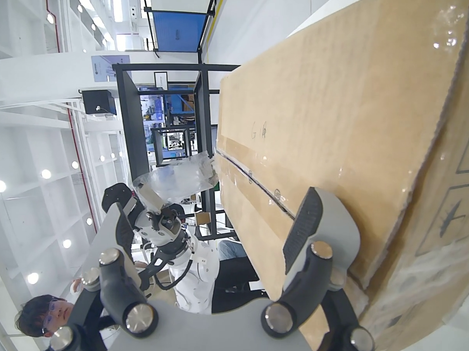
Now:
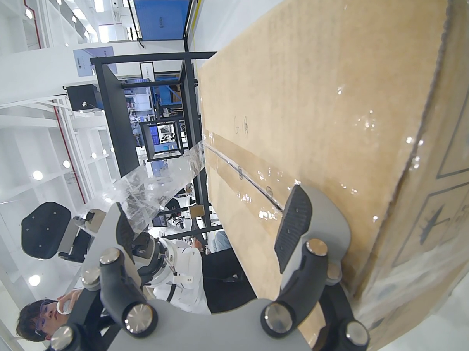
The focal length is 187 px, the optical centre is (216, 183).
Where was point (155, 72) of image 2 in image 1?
[168, 82]
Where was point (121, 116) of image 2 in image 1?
[136, 121]
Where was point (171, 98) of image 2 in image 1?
[182, 107]
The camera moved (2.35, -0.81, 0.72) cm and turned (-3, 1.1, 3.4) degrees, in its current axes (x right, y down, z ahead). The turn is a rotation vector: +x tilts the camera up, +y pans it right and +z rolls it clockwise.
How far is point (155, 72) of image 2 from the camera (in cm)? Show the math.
In image 1: (168, 82)
Lens distortion: small
Corrected for the turn = (168, 82) rotated by (3, -1.1, -3.4) degrees = (156, 72)
Shift in x = 156 − 155 = 1 px, too small to triangulate
Depth ≈ 386.8 cm
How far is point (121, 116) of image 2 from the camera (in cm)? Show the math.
In image 1: (136, 121)
Lens distortion: small
Corrected for the turn = (136, 121) rotated by (3, -1.1, -3.4) degrees = (126, 114)
Shift in x = 126 − 121 = 5 px, too small to triangulate
Depth ≈ 88.2 cm
